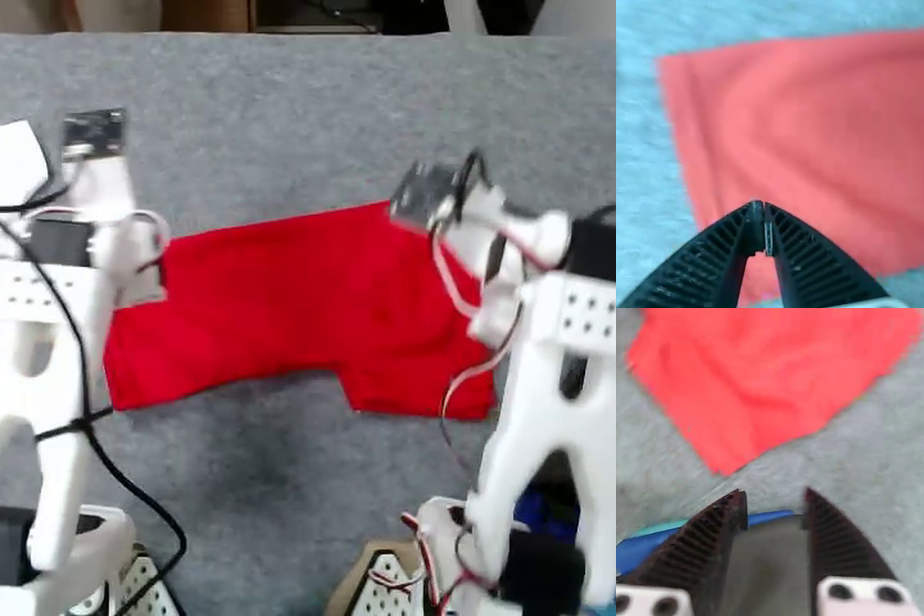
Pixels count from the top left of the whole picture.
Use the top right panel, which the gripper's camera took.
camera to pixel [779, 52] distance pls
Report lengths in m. Its depth is about 0.212 m.
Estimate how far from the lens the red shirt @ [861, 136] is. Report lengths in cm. The camera is 21.6 cm from the red shirt @ [861, 136].
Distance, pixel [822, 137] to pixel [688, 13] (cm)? Straight line: 11.2 cm.
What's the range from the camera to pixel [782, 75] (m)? I'd estimate 0.212 m.
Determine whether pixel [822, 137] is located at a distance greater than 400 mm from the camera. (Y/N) N
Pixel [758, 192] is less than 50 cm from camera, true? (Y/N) Y
